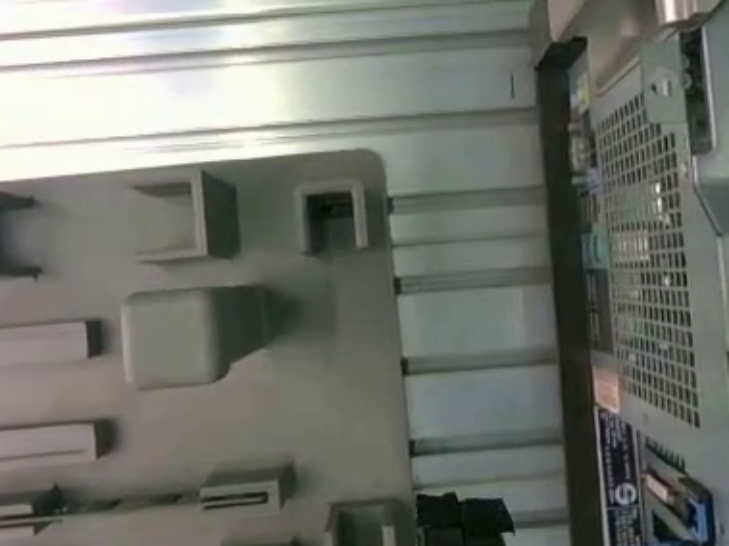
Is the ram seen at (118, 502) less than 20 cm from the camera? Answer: no
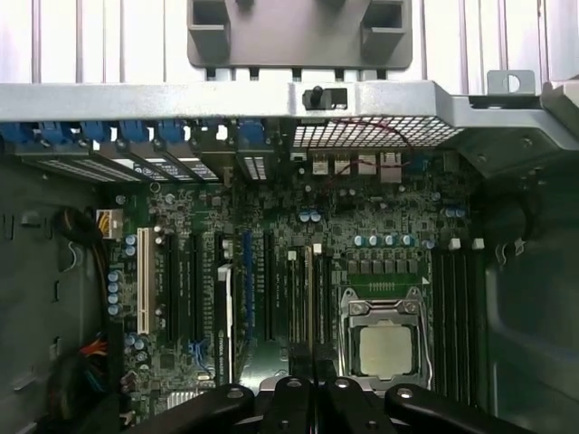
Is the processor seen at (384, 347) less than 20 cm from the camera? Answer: no
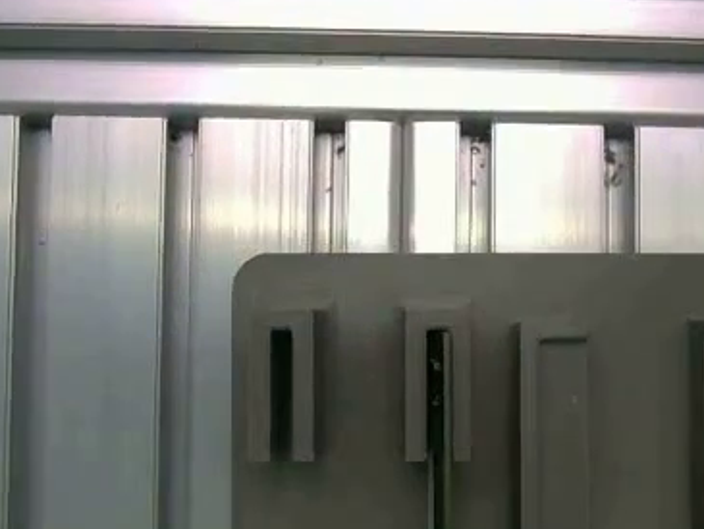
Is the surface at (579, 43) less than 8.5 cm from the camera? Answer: no
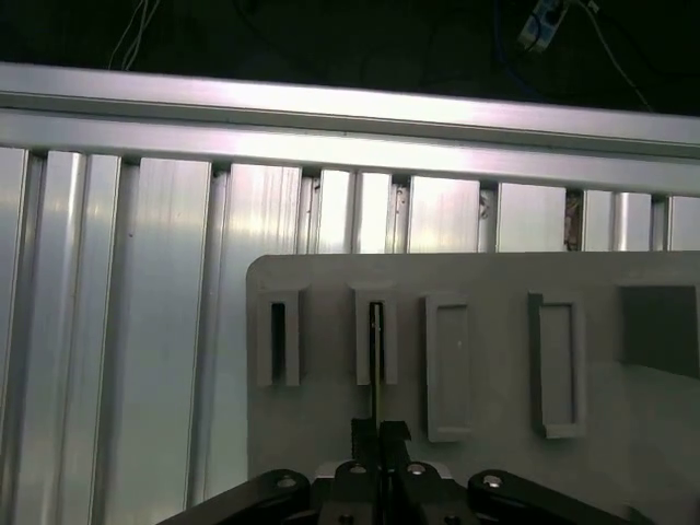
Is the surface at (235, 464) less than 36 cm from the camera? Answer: yes
